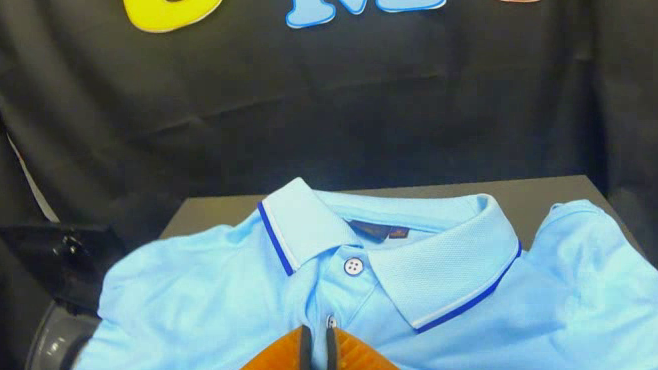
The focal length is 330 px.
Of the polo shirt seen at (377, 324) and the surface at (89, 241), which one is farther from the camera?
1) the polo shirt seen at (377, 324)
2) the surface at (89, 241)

2

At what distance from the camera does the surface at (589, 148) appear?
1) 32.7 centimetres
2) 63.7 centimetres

2

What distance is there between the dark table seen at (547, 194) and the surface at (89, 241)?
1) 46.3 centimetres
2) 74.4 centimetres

1

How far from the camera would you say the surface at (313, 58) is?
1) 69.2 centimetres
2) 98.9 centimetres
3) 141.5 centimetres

1

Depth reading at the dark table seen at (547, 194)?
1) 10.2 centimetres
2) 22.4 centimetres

2

